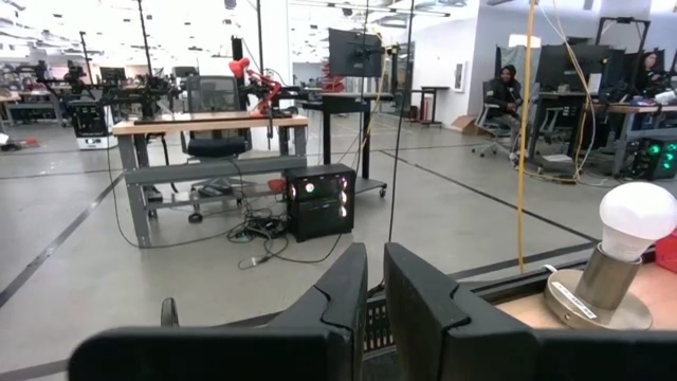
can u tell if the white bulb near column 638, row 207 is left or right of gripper For the white bulb near column 638, row 207, it's right.
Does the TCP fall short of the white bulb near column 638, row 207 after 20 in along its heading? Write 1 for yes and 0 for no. 0
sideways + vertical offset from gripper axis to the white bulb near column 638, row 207 Go 10.4 in to the right and 2.5 in down.
